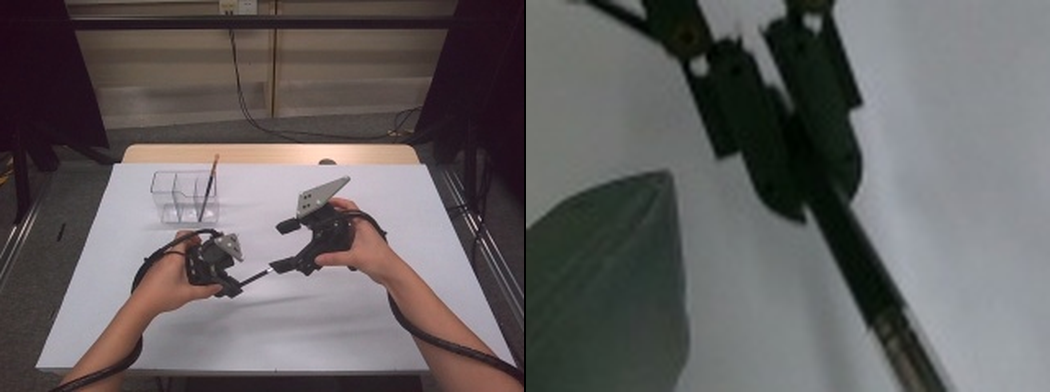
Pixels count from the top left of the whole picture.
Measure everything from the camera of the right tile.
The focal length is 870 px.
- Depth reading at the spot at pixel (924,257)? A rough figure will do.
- 230 mm.
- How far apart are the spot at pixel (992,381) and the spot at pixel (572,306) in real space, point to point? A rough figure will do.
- 151 mm.
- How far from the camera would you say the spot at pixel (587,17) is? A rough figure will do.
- 319 mm.
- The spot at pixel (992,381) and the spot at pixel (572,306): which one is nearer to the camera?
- The spot at pixel (572,306).
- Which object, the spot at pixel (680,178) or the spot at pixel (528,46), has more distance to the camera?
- The spot at pixel (528,46).
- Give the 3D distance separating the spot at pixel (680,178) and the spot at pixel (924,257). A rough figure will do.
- 80 mm.
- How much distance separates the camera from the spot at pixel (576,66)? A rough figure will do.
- 308 mm.
